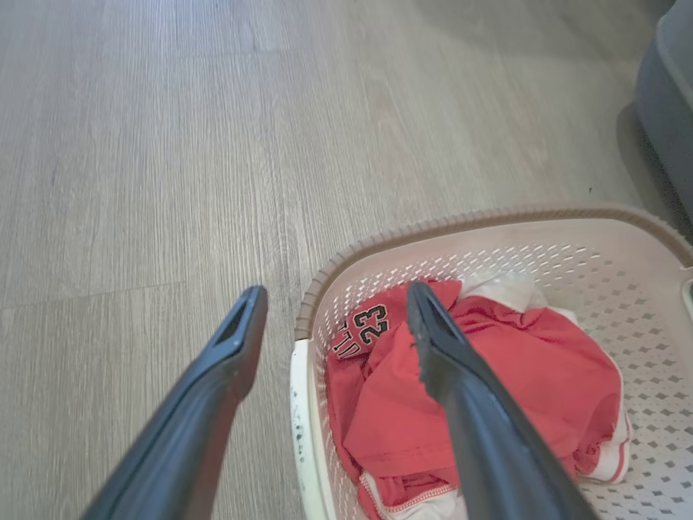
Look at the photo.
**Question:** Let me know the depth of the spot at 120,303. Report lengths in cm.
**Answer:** Roughly 36.1 cm from the viewpoint.

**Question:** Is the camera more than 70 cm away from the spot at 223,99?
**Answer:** no

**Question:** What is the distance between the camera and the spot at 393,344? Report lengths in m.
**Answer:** It's about 0.278 m away.

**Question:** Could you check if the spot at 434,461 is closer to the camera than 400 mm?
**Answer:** yes

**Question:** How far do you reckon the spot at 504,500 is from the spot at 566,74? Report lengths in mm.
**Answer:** Around 635 mm, point to point.

